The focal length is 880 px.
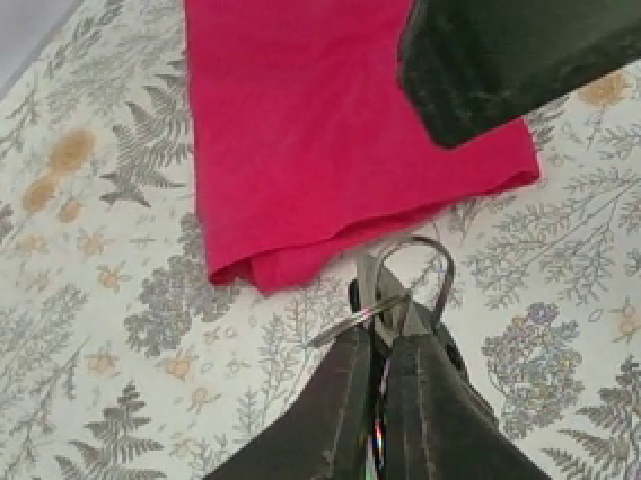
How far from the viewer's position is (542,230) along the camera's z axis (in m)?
0.483

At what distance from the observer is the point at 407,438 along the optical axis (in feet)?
0.312

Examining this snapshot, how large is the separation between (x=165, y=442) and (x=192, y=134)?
0.215 metres

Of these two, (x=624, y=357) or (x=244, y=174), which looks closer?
(x=624, y=357)

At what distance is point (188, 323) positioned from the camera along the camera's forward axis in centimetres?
55.5

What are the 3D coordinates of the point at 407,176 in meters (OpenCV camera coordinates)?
(0.052, -0.037, 0.514)

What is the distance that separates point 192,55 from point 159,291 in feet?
0.612

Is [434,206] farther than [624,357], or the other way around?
[434,206]

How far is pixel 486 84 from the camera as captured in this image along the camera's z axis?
0.361 ft

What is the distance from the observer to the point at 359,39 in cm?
58.8

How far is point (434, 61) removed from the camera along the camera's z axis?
0.109m

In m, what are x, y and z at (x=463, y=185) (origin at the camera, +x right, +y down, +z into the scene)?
(0.083, -0.031, 0.502)

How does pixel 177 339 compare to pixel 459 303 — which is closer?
pixel 459 303

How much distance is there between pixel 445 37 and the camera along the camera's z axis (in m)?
0.108

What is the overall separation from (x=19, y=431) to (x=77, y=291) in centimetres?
9.8

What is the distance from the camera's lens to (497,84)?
11.0cm

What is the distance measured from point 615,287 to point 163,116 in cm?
36.0
